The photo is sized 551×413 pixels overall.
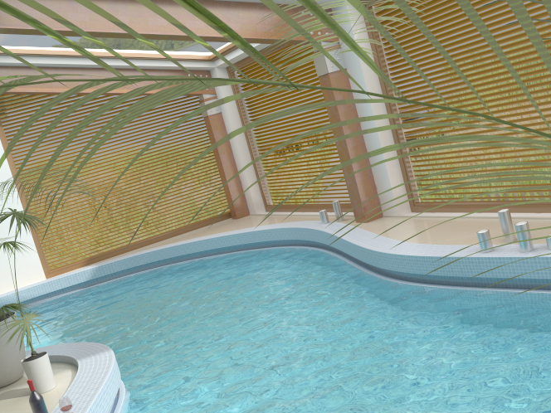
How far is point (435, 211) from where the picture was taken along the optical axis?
10.1 m

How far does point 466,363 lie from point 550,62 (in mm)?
5163

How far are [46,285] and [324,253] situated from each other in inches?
216

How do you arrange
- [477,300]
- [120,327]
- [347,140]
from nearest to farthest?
[477,300], [120,327], [347,140]

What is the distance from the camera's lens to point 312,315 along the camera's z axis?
7656mm

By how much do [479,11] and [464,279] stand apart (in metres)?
3.33

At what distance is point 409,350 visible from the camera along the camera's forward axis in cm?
593

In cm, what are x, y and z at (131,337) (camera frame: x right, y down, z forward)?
(-175, 159, 880)

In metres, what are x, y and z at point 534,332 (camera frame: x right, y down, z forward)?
(1.96, 0.95, 5.63)

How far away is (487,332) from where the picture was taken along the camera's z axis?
19.3 ft

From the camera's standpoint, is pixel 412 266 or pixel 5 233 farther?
pixel 5 233

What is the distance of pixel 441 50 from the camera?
49 centimetres

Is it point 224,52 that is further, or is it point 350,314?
point 224,52

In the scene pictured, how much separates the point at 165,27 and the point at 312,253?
384cm

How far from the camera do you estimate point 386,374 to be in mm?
5557

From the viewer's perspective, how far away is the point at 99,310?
1095 cm

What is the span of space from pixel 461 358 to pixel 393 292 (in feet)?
7.39

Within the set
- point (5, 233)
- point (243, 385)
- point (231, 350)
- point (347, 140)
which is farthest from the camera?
point (5, 233)

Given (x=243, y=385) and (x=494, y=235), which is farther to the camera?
(x=494, y=235)

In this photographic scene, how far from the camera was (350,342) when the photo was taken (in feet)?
21.4

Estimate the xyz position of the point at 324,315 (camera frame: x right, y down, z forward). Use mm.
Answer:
(506, 1121, 7537)

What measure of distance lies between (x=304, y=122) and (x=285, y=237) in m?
2.37

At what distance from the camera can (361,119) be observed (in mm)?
669
